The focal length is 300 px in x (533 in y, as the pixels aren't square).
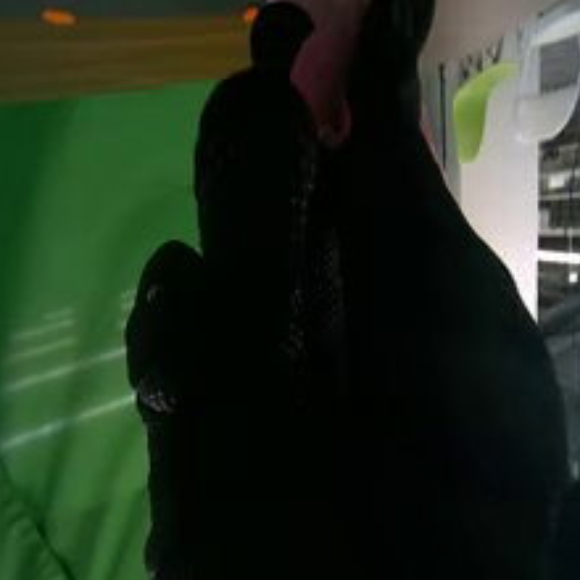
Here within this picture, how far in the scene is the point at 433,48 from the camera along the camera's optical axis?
1.337 feet

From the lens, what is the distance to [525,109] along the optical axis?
6.353 feet

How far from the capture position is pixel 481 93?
2415mm

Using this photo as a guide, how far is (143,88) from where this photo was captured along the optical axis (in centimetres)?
34.4

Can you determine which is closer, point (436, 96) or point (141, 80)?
point (141, 80)

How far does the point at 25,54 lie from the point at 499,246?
3260 millimetres

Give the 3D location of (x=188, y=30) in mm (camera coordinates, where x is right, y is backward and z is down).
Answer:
(-91, -265, -131)

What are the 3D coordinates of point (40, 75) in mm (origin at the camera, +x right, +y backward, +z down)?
(-235, -281, -114)

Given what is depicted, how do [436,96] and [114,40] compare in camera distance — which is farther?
[436,96]

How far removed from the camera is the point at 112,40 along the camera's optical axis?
0.256 m

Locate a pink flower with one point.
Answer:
[328,67]

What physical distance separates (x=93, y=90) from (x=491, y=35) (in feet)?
1.685

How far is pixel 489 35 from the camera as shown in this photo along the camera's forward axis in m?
0.410

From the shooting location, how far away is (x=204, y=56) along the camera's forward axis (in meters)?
0.310

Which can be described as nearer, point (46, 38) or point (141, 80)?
point (46, 38)

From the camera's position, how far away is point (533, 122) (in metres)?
1.909

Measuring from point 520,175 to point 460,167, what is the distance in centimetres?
56.3
